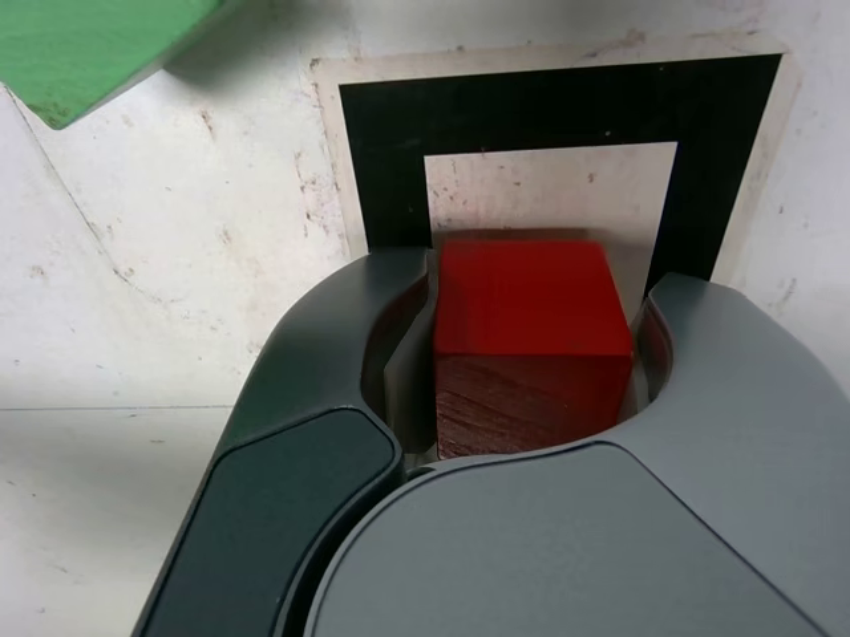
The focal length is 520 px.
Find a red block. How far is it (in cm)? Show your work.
Pixel: (533, 339)
Endpoints: (434, 349), (631, 349)
Span in the image = 631 − 434 = 197 px
True span ≈ 3.8 cm
Distance from the camera = focal length × true span / span in the image = 520 × 3.8 / 197 = 10.0 cm
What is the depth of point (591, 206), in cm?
13.6
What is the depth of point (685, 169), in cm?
12.8
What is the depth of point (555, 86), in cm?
11.7
